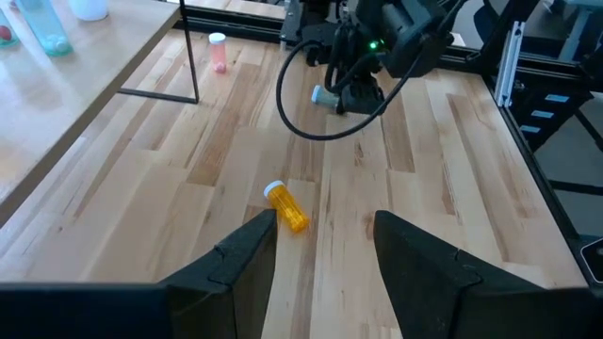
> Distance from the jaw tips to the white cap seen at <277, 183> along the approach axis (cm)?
24 cm
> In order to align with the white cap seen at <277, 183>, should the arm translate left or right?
left
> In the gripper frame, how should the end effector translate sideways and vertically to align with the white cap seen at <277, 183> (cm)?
left 4 cm and down 8 cm
